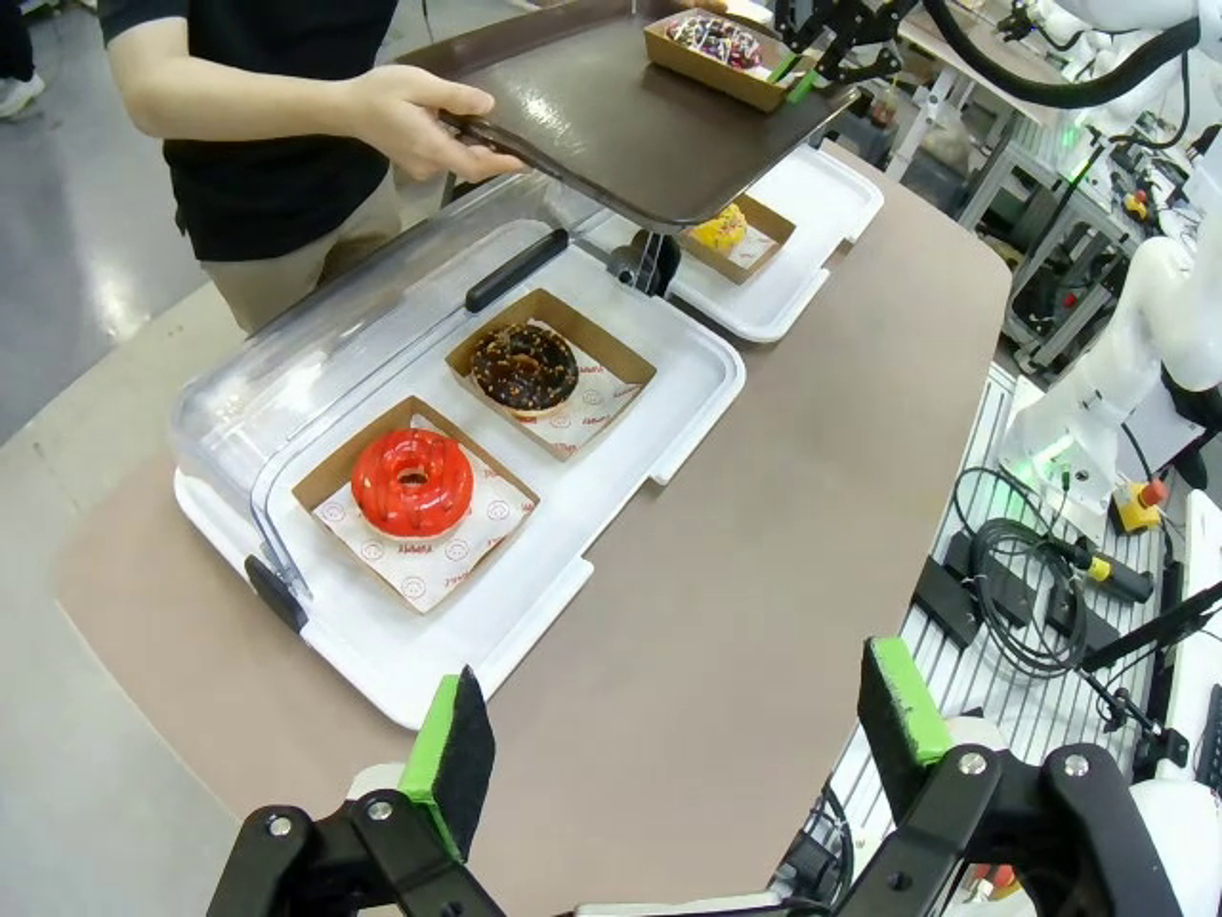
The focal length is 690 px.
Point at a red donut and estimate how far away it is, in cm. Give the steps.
Pixel: (413, 482)
Endpoints: (352, 484), (472, 484)
Size in the image = 472 - 352 = 120 px
Real size ≈ 9.2 cm
Distance = focal length * real size / size in the image = 690 * 9.2 / 120 = 52.9 cm
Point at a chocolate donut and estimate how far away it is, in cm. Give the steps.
Pixel: (524, 363)
Endpoints: (478, 384), (571, 353)
Size in the image = sqrt((571 - 478)^2 + (384 - 353)^2) = 98 px
Real size ≈ 8.9 cm
Distance = focal length * real size / size in the image = 690 * 8.9 / 98 = 62.7 cm
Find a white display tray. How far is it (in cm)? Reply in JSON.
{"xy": [392, 650], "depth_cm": 45.9}
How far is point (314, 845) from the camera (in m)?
0.085
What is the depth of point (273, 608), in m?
0.432
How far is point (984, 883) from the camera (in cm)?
56.2
